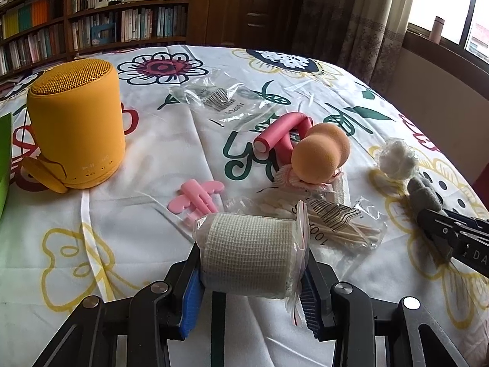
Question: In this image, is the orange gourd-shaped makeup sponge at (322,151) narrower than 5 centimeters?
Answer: Yes

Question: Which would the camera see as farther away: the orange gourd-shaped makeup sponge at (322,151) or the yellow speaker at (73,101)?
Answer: The orange gourd-shaped makeup sponge

